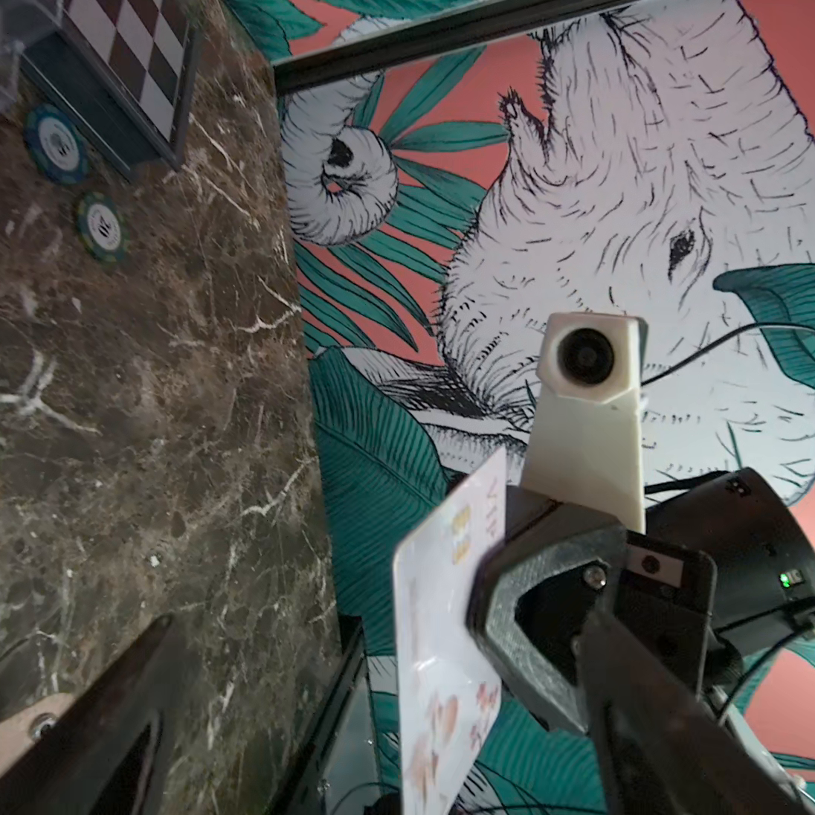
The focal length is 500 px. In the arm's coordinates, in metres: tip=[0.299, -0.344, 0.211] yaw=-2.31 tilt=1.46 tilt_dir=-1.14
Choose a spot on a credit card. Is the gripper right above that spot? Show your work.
Credit card: pixel (439, 641)
Spot straight below the gripper: left of the picture
Gap right in the picture ~ 0.027 m
Gap up in the picture ~ 0.006 m
Picture right, in the arm's axes = (cos(yaw), sin(yaw)) = (cos(-2.31), sin(-2.31)) = (-0.674, -0.739)
Picture up, in the arm's axes = (-sin(yaw), cos(yaw)) = (0.739, -0.674)
Move = gap right * picture right + gap up * picture up = 0.027 * (-0.674, -0.739) + 0.006 * (0.739, -0.674) = (-0.014, -0.024) m
Target = tip + move = (0.299, -0.344) + (-0.014, -0.024) = (0.285, -0.368) m
Length of the move = sqrt((-0.014)**2 + (-0.024)**2) = 0.028 m
Lined up (within 0.02 m)? 0.028 >= 0.02, so no
